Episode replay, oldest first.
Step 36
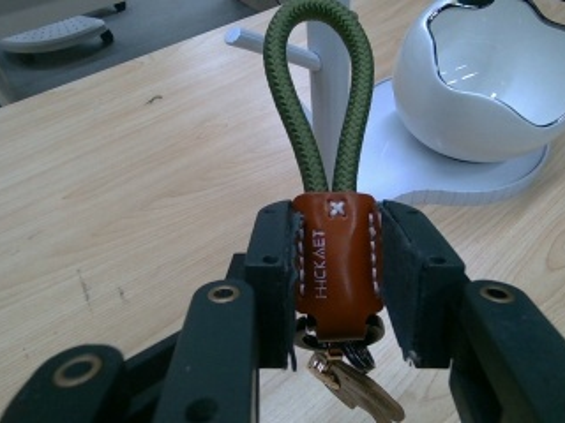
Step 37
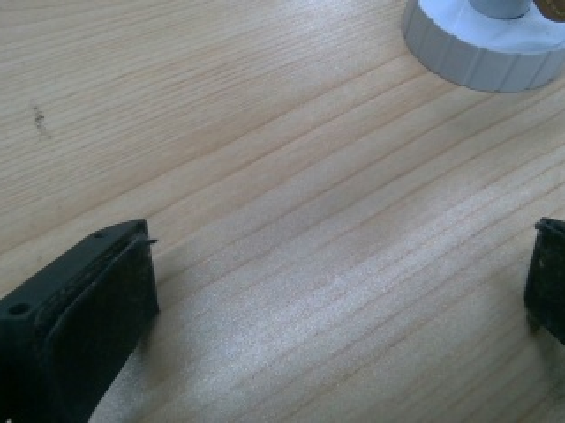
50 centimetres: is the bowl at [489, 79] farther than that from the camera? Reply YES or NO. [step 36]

NO.

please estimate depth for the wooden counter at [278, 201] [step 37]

10.8 centimetres.

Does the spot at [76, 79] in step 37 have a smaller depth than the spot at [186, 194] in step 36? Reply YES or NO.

YES.

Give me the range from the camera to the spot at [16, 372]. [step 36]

23.6 centimetres.

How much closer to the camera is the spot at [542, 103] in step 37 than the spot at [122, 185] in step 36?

21.5 centimetres.

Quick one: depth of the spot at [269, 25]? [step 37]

14.2 centimetres.

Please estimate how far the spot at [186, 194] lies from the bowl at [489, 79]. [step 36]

27.5 centimetres.

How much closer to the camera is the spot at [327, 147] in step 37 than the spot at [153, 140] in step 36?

25.5 centimetres.

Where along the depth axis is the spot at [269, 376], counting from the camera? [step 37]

8.8 centimetres.

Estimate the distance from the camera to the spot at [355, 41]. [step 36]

11.0 centimetres.

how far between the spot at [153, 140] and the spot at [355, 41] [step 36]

30.0 centimetres.

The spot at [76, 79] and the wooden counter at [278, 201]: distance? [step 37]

8.5 centimetres.

